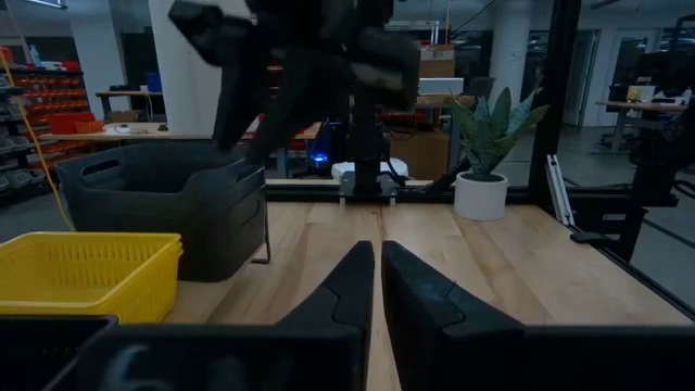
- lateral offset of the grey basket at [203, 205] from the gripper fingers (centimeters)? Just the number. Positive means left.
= 16.6
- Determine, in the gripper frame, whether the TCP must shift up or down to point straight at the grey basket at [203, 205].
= down
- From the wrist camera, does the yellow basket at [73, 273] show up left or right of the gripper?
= left
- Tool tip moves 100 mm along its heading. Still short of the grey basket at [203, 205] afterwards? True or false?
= True.
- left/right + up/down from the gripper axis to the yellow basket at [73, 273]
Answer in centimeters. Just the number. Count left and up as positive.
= (29.4, -13.7)
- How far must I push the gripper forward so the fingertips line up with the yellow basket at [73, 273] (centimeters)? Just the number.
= 21.0
